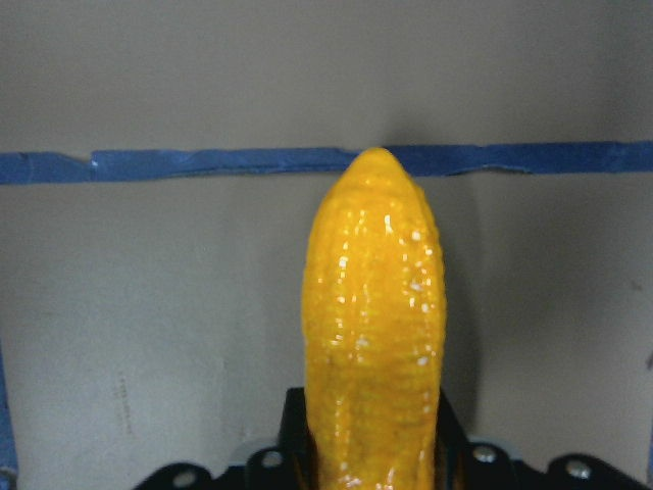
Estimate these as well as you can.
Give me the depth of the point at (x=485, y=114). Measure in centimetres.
14.8 cm.
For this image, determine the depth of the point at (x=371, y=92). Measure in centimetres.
14.6 cm.
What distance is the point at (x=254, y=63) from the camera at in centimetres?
14.3 cm.
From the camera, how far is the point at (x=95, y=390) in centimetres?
15.9 cm.
